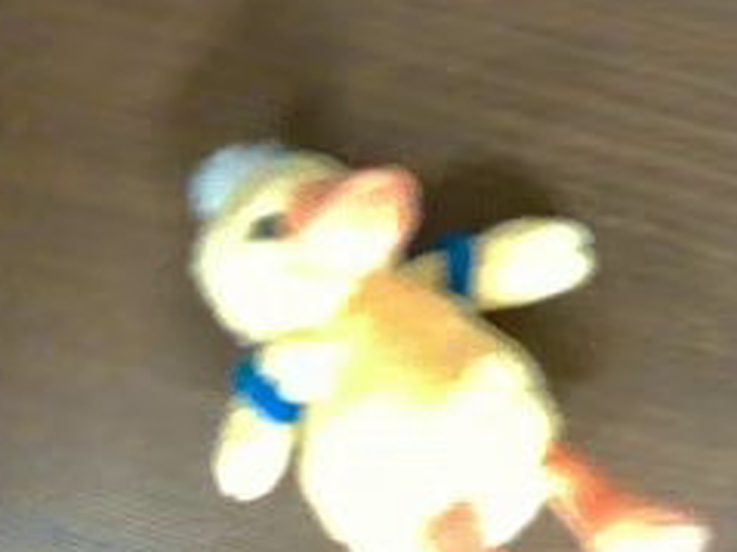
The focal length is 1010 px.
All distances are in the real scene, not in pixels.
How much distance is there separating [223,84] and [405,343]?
10.9cm

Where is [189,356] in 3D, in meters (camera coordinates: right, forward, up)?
(-0.054, 0.314, -0.025)

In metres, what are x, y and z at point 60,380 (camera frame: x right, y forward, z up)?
(-0.097, 0.324, -0.034)

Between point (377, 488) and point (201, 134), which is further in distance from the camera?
point (201, 134)

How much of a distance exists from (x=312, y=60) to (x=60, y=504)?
162mm

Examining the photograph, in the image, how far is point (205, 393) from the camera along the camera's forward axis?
314 millimetres

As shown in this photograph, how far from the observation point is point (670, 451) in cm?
28.3

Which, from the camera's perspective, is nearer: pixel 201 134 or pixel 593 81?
pixel 593 81

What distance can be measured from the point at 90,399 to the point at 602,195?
0.17 m

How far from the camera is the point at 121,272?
31.8cm

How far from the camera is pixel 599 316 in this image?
0.29 m

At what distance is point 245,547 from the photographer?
1.030 feet

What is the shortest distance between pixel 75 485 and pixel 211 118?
12.5 cm

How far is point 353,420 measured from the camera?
24.1cm

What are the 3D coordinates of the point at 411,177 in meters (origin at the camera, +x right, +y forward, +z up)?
(0.013, 0.296, 0.028)

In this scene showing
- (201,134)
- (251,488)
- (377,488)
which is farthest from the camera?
(201,134)

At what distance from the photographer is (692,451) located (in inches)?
11.10

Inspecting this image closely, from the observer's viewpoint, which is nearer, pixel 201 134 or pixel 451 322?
pixel 451 322

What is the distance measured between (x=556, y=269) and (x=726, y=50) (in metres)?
0.08

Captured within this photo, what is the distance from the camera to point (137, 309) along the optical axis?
1.041ft

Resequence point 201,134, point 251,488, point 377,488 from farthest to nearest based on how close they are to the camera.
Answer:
1. point 201,134
2. point 251,488
3. point 377,488

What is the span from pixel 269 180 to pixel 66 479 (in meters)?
0.13

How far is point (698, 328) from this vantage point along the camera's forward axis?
0.918 ft
